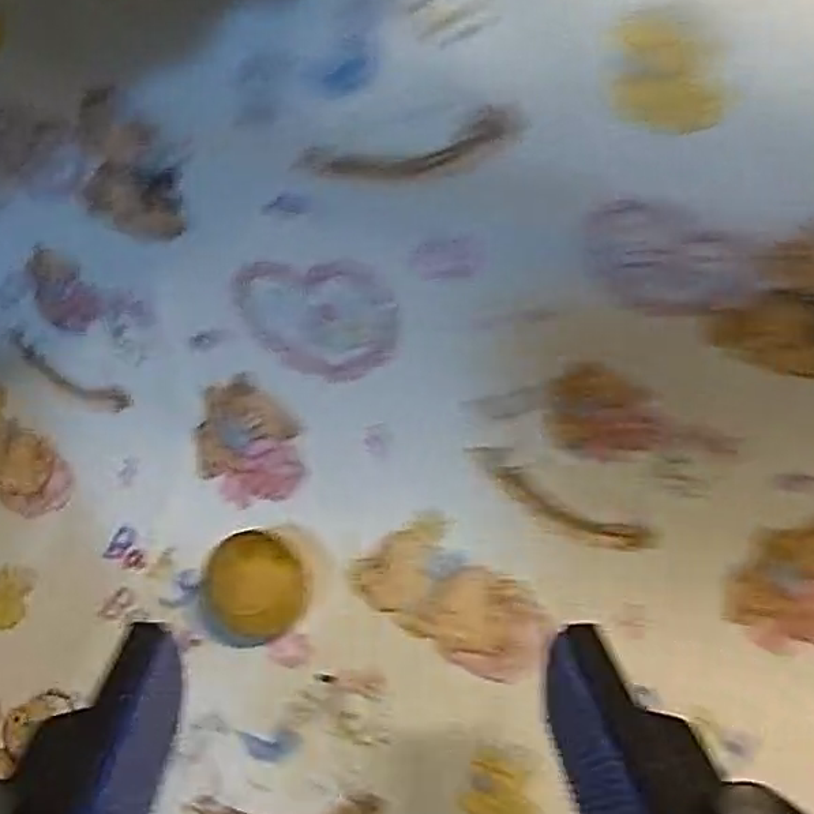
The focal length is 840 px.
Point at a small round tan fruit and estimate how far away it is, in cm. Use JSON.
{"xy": [254, 585], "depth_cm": 17.6}
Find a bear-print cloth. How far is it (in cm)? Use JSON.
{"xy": [771, 160], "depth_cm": 10.5}
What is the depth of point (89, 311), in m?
0.20
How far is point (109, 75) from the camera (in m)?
0.14
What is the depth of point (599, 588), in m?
0.18
